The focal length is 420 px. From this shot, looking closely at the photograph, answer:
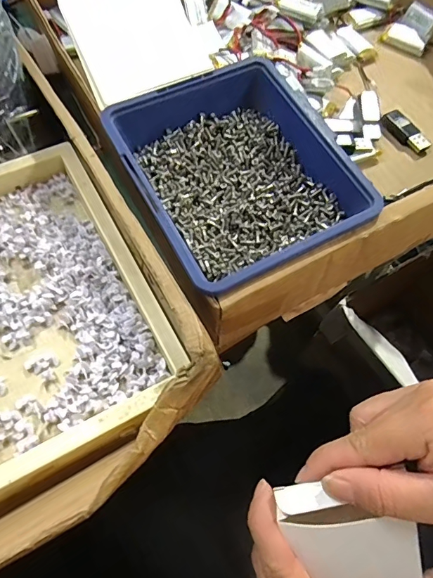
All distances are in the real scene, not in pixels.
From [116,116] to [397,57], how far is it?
0.927 ft

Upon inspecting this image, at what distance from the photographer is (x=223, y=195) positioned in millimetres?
278

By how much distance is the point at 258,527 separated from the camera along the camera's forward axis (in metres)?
0.223

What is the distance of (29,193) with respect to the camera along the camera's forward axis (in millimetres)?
291

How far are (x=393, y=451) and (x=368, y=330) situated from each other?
0.497 metres

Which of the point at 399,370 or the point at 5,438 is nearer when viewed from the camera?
the point at 5,438

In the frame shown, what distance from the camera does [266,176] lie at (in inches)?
11.07

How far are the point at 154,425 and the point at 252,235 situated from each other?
0.126m

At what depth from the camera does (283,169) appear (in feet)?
0.921

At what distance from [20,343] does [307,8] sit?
0.361m

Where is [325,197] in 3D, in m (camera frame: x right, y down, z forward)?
(0.068, -0.058, 0.265)

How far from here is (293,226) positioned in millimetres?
262

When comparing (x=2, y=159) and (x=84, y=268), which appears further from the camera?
(x=2, y=159)

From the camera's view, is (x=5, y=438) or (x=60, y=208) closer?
(x=5, y=438)

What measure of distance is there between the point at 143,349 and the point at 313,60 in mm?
284

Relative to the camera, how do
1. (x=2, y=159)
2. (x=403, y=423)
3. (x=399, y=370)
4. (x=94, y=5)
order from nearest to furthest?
(x=403, y=423) → (x=2, y=159) → (x=94, y=5) → (x=399, y=370)

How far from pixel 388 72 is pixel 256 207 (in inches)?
8.71

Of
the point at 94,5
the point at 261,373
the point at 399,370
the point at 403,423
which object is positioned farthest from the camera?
the point at 261,373

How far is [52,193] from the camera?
0.295 metres

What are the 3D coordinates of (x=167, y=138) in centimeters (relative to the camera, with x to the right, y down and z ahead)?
(-3.3, -10.0, 27.9)

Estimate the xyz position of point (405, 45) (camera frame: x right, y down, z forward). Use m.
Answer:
(0.175, -0.225, 0.387)

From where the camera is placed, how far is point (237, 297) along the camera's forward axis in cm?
21.8

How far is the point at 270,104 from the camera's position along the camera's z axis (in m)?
0.286
